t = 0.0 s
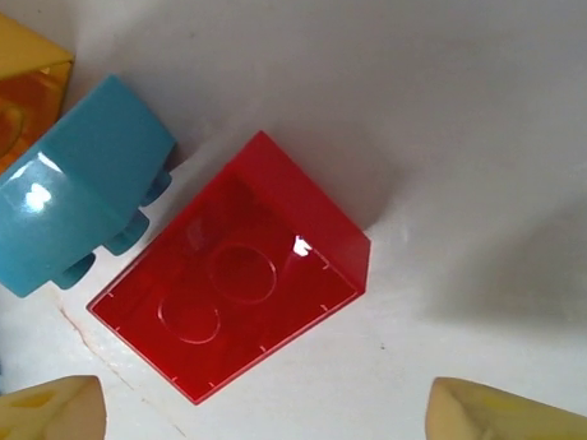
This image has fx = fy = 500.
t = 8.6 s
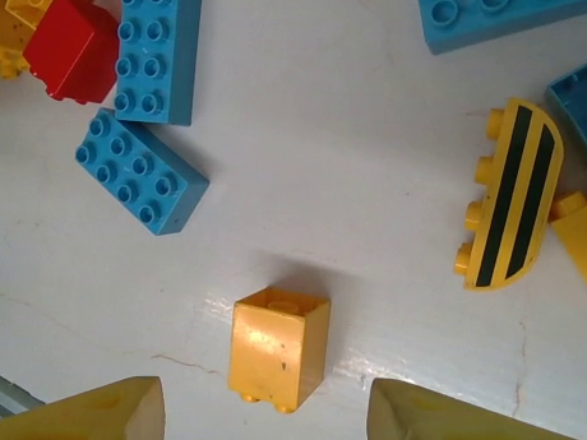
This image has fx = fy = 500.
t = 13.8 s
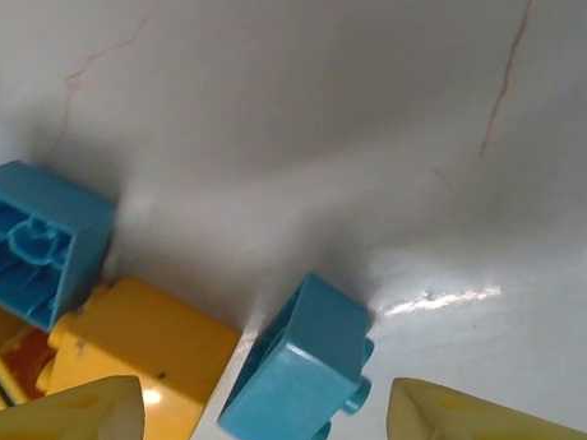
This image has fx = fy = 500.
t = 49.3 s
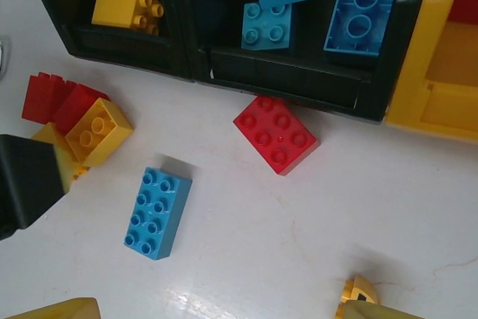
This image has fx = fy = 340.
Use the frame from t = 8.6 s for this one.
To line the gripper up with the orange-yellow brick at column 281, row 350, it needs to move 0.7 cm right.
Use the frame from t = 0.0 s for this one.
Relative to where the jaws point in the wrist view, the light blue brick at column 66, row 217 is 3.6 cm up.
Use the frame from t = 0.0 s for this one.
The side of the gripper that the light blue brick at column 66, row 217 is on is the left.
